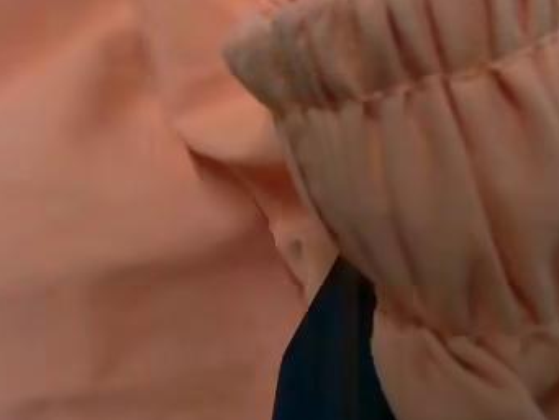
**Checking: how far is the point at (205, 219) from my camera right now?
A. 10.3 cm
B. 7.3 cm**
A. 10.3 cm

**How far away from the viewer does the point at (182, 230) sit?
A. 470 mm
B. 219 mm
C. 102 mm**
C. 102 mm

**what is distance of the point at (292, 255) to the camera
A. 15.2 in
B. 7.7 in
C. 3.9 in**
C. 3.9 in

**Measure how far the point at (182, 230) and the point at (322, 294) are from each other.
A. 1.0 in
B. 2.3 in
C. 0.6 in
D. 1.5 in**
D. 1.5 in

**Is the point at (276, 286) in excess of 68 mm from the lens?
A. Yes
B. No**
A. Yes

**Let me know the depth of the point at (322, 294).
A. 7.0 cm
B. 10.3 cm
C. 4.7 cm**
A. 7.0 cm

